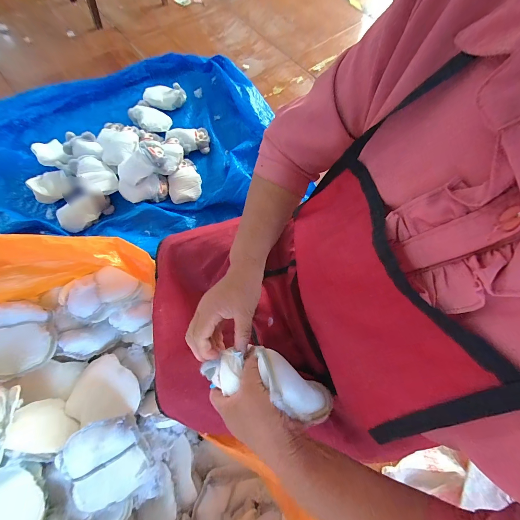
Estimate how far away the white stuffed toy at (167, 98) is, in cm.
112.1
